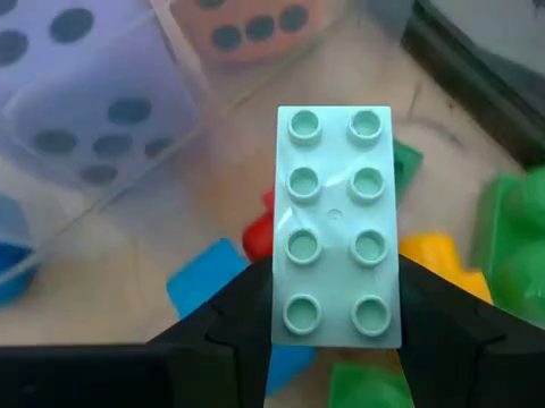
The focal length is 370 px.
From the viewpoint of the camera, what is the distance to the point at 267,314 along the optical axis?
0.270 ft

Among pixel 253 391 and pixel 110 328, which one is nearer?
pixel 253 391

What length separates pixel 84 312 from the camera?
0.614 feet

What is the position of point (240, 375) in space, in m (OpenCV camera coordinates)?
(-0.005, 0.029, 0.061)

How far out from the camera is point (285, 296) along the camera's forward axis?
9.0cm

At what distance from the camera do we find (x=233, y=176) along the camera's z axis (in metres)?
0.202

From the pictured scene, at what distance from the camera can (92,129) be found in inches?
6.08

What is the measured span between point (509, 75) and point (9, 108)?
0.228 metres

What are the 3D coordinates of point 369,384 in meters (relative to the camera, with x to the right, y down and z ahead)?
(0.035, 0.065, 0.130)

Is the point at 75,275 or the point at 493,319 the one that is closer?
the point at 493,319

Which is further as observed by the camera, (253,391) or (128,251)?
(128,251)

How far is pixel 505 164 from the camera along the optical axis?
0.594 ft

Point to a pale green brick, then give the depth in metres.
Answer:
(335, 221), 0.094 metres

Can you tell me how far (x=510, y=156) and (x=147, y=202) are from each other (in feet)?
0.633

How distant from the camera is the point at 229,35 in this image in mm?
199

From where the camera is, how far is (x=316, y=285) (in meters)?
0.090

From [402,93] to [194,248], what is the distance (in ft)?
0.470

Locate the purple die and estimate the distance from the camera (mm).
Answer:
[65,91], 139 mm

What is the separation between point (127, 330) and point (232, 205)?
7.9 cm
